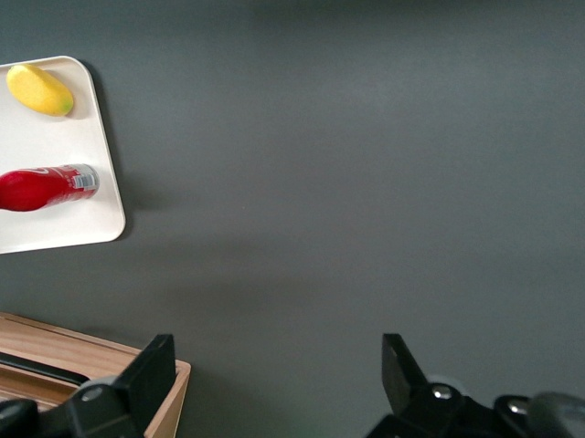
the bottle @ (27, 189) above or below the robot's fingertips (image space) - above
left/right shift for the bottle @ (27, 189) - left: 27.3 centimeters
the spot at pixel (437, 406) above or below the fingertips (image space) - below
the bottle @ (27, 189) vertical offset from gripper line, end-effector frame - up: 5.7 centimeters
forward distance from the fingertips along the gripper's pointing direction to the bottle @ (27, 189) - 21.8 centimeters
